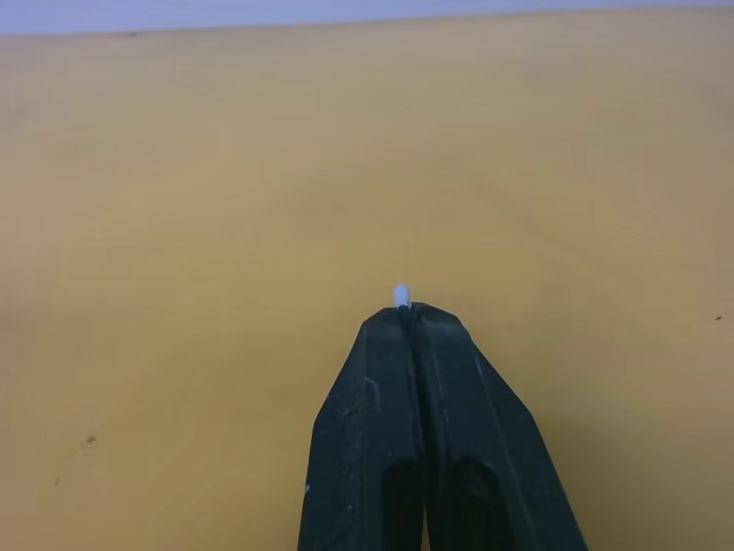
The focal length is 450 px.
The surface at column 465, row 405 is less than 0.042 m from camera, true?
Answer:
No.
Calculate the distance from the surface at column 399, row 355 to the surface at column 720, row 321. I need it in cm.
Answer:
9.2 cm.
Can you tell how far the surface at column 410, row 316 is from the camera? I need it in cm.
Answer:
8.7 cm.
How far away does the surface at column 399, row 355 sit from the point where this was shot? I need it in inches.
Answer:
2.9 in.
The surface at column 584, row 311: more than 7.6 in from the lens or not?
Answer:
No.
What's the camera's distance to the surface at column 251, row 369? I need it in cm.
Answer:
10.6 cm.
